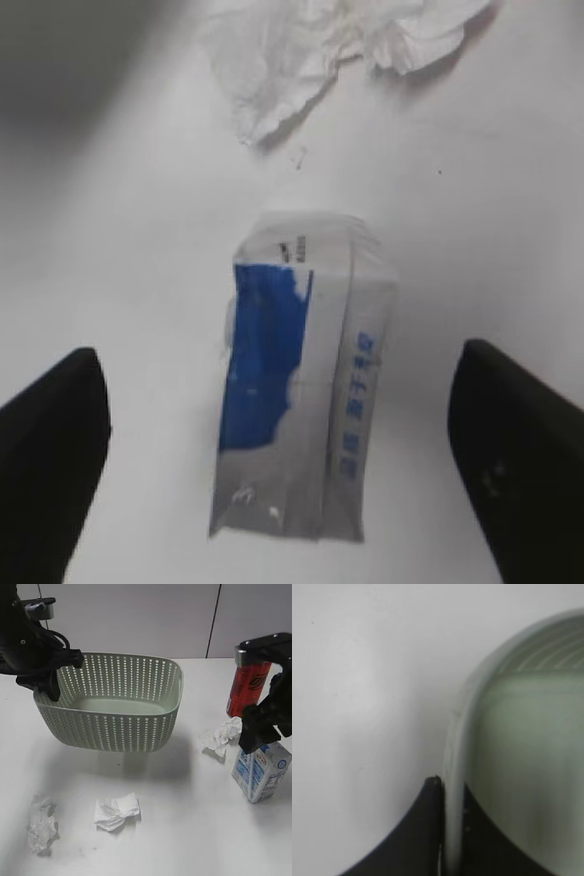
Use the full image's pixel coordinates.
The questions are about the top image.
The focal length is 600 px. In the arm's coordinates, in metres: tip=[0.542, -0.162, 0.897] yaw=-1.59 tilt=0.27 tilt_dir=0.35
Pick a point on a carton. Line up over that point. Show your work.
Carton: pixel (298, 385)
Where the gripper would land: (287, 373)
Offset right in the picture ~ 0.002 m
Offset up in the picture ~ -0.003 m
Picture right, in the arm's axes = (cos(yaw), sin(yaw)) = (cos(-1.59), sin(-1.59)) = (-0.019, -1.000)
Picture up, in the arm's axes = (-sin(yaw), cos(yaw)) = (1.000, -0.019)
Move = offset right * picture right + offset up * picture up = 0.002 * (-0.019, -1.000) + (-0.003) * (1.000, -0.019) = (-0.003, -0.002) m
New position = tip + move = (0.542, -0.162) + (-0.003, -0.002) = (0.539, -0.164) m
Length of the move = sqrt((-0.003)**2 + (-0.002)**2) = 0.004 m
Lined up before the move (within 0.02 m)? 0.004 < 0.02, so yes
